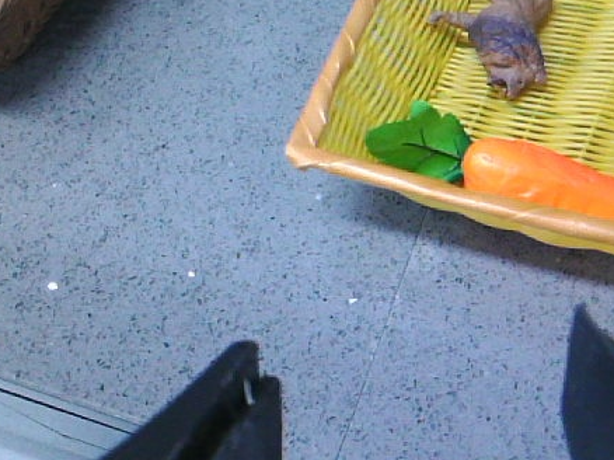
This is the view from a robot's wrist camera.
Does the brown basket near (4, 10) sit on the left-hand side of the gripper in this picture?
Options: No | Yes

Yes

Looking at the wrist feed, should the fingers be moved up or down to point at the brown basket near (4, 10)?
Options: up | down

up

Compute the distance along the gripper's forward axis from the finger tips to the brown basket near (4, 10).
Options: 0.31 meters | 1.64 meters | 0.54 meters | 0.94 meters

0.31 meters

